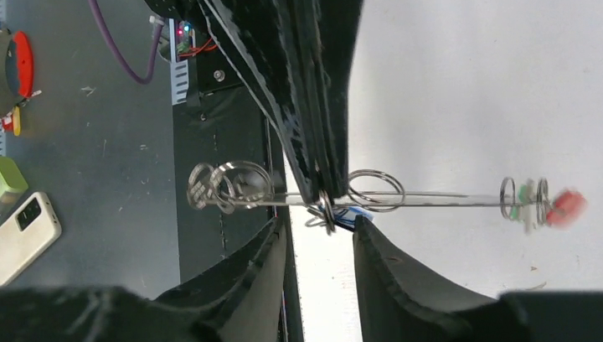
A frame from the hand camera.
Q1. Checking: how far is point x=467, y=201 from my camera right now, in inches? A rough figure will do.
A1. It's about 13 in away.

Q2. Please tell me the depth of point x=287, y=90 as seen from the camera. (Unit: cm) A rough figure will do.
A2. It's 10 cm away.

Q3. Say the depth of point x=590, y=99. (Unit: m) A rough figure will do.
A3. About 0.31 m from the camera.

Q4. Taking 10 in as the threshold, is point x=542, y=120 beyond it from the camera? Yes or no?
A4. Yes.

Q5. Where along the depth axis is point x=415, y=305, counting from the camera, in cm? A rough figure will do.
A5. I'd say 6 cm.

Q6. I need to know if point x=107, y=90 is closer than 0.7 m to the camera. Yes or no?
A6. Yes.

